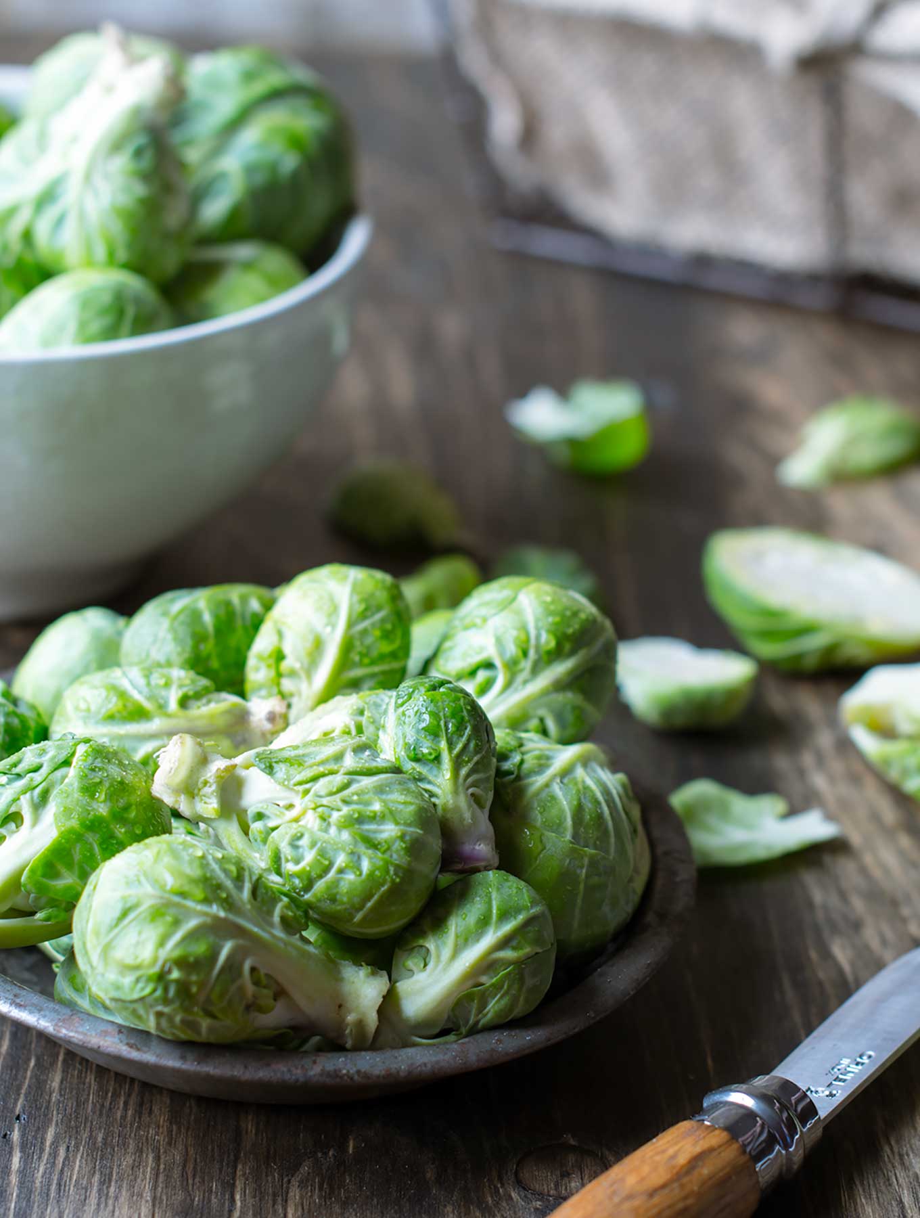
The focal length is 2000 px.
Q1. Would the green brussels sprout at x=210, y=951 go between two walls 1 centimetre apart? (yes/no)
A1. No

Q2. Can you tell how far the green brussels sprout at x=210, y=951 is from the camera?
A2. 27.8 centimetres from the camera.

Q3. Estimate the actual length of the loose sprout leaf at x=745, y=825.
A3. About 3.1 centimetres.

